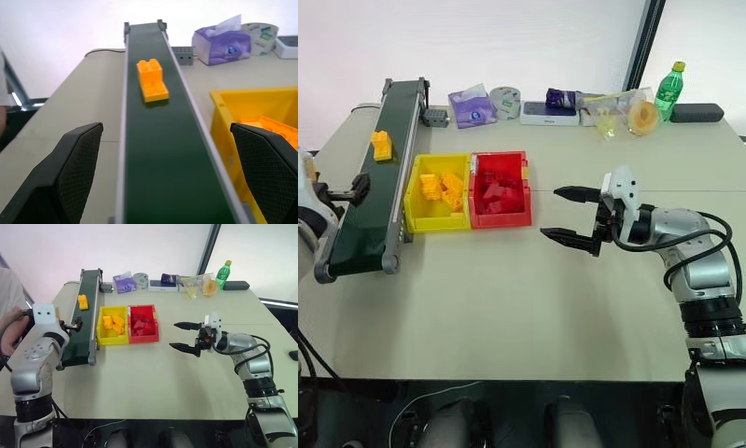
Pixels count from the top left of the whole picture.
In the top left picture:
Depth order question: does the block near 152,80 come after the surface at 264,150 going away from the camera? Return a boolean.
True
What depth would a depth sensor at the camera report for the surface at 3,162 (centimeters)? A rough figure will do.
29 cm or so.
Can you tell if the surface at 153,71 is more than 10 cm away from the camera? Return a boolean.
True
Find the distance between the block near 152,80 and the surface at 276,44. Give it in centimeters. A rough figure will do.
Just about 44 cm.
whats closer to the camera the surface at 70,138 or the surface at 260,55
The surface at 70,138, it seems.
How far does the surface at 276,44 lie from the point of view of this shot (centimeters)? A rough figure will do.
About 51 cm.
